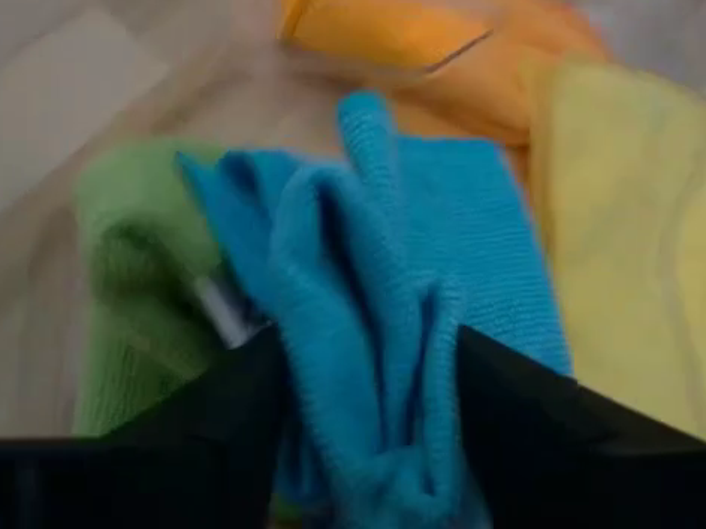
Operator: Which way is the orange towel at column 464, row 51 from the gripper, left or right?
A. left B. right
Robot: B.
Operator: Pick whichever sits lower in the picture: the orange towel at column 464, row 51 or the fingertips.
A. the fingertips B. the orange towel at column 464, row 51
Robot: A.
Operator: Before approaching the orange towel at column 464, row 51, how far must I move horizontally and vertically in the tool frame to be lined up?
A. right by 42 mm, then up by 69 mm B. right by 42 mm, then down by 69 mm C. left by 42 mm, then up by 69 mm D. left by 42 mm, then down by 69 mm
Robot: A.
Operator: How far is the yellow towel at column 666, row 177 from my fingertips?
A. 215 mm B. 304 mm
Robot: A.
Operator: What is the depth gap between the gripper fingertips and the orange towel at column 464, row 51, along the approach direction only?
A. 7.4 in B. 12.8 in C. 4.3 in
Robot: C.
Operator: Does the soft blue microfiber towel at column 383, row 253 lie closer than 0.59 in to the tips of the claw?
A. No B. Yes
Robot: A.
